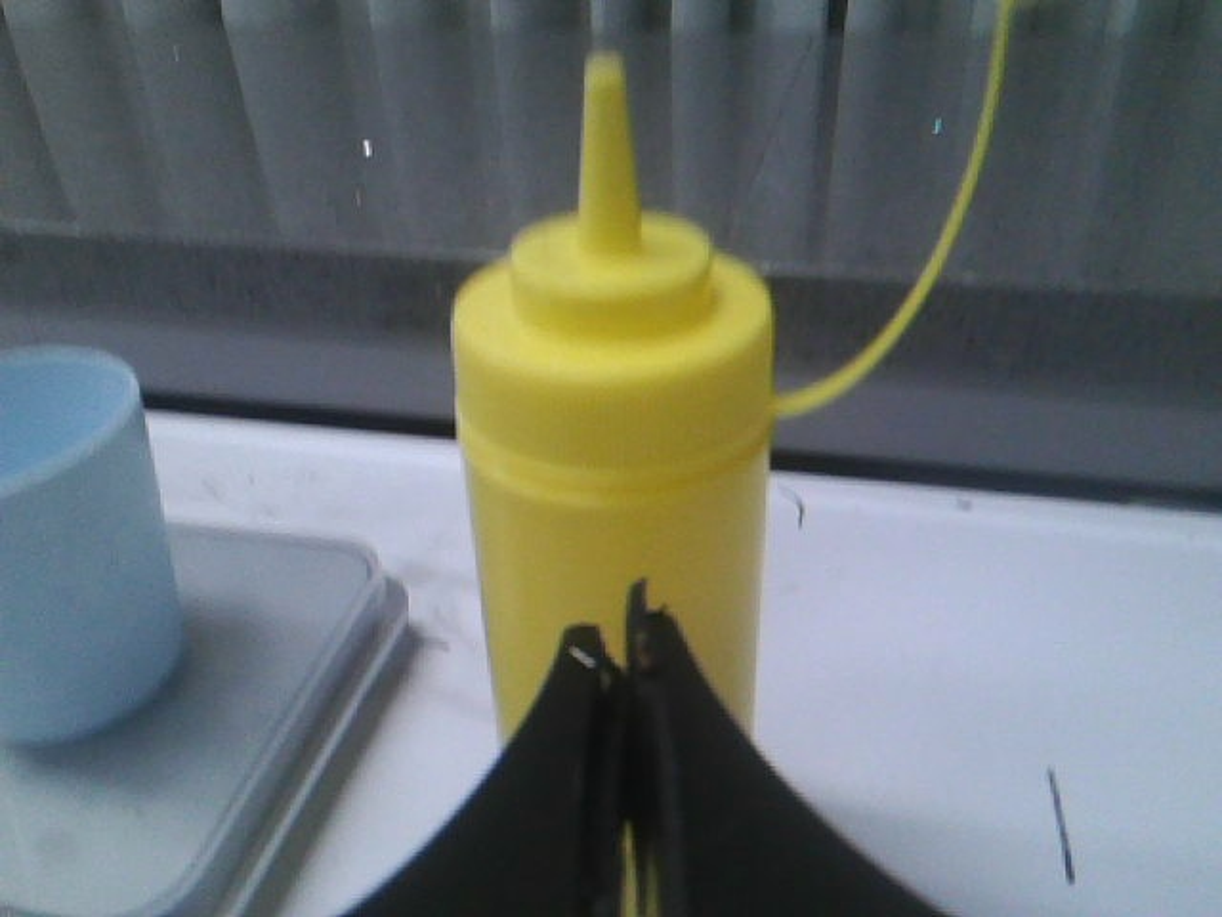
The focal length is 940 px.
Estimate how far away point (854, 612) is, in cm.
34.9
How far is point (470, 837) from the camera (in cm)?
7.1
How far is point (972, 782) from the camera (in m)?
0.283
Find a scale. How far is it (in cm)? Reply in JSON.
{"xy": [155, 816], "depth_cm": 24.0}
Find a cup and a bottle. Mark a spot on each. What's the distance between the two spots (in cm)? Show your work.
Cup: pixel (90, 616), depth ~ 24.2 cm
Bottle: pixel (613, 344), depth ~ 16.0 cm
Offset in the image plane ~ 14.6 cm
Depth offset = 24.2 - 16.0 = 8.2 cm
Straight-line distance = sqrt(offset in the image plane**2 + depth offset**2) = sqrt(14.6**2 + 8.2**2) = 16.7 cm
